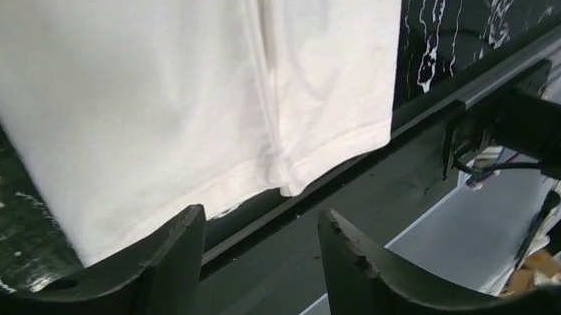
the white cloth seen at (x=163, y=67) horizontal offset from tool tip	left 50 mm
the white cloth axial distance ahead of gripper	82 mm
